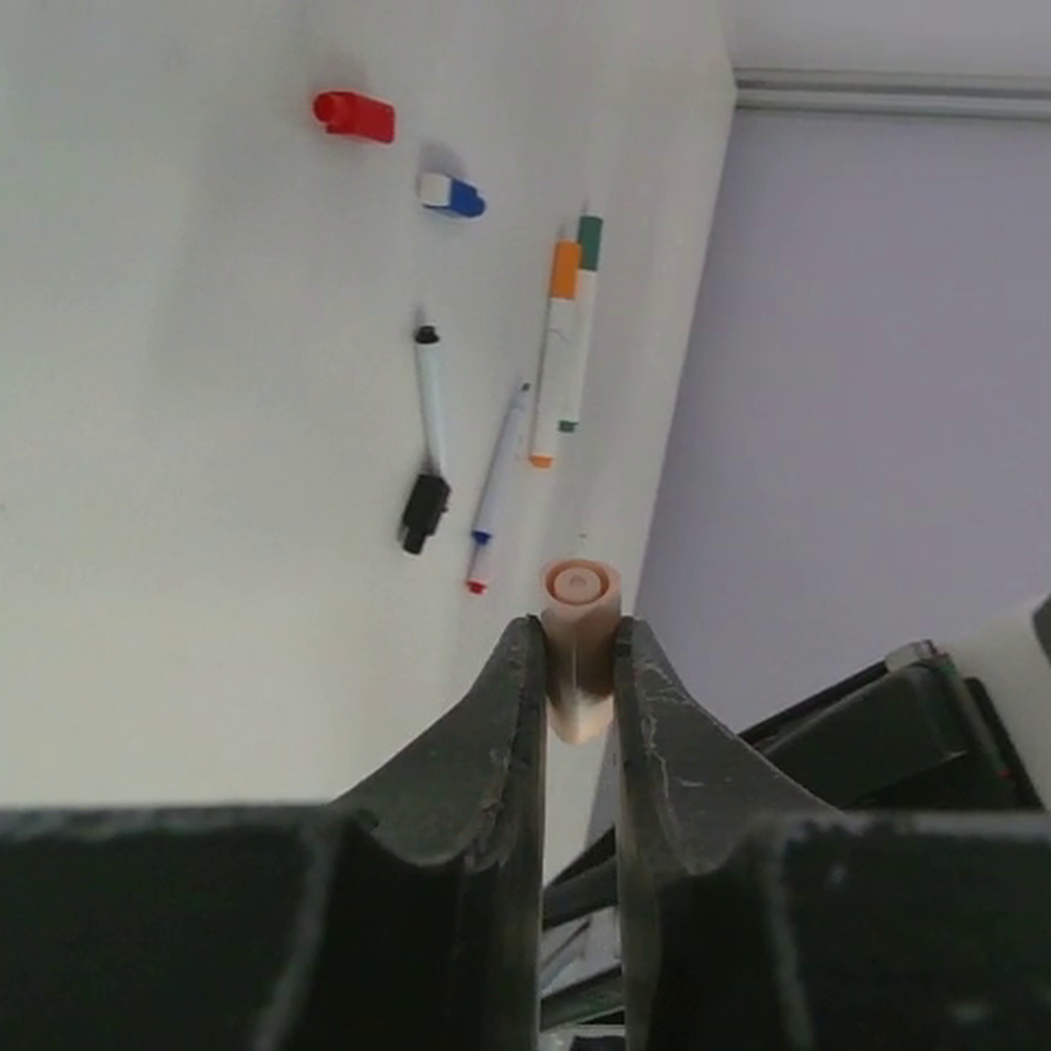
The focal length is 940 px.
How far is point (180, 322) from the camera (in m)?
0.260
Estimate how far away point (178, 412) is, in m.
0.266
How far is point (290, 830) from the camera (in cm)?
3.5
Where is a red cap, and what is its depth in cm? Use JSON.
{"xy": [351, 114], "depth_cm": 30.1}
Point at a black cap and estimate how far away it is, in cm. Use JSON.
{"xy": [428, 498], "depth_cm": 40.2}
